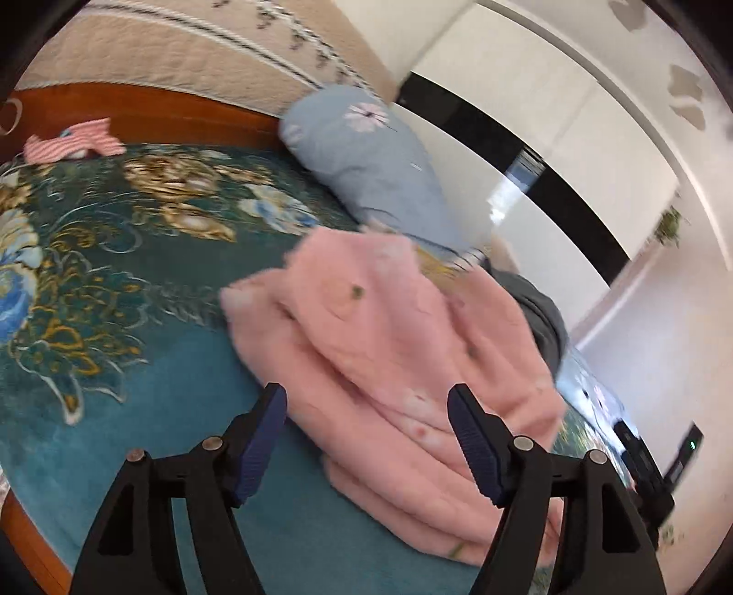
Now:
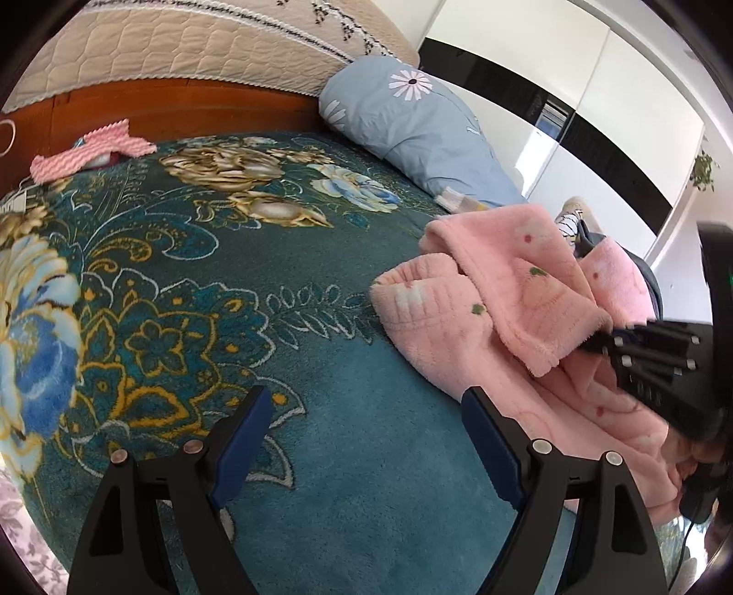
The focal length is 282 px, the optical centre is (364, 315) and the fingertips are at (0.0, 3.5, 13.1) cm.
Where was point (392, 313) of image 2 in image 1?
[228, 311]
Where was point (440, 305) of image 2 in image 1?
[260, 308]
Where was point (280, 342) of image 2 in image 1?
[151, 317]
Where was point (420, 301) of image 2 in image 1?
[247, 304]
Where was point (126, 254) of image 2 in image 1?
[76, 240]
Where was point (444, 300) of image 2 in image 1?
[264, 304]
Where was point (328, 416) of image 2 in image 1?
[162, 369]
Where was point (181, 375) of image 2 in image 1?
[85, 323]
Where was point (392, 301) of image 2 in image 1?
[228, 302]
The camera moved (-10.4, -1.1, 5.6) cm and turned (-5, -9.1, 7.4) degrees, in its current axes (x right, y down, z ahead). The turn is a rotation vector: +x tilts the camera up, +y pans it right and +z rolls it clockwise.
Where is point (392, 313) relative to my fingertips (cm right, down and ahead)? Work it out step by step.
Match in image 1: (228, 311)
Lens distortion: too large to triangulate
Estimated depth ≈ 19.2 cm
Right of the camera = (x − centre x) × depth / focal length = (392 − 364) × 19.2 / 282 = 1.9 cm
Down from the camera = (y − centre y) × depth / focal length = (313 − 315) × 19.2 / 282 = -0.1 cm
From the fingertips = (right, down, depth) − fingertips = (1.9, -0.1, 19.2) − (0.0, 3.5, 13.1) = (1.9, -3.6, 6.1) cm
Would the fingertips close on that exact spot? no
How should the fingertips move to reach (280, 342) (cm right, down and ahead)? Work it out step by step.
Match in image 1: (151, 317)
Lens distortion: too large to triangulate
Estimated depth ≈ 16.9 cm
Right of the camera ≈ -5.3 cm
Down from the camera ≈ 1.7 cm
From the fingertips = (right, down, depth) − fingertips = (-5.3, 1.7, 16.9) − (0.0, 3.5, 13.1) = (-5.3, -1.8, 3.8) cm
Would the fingertips close on that exact spot? no
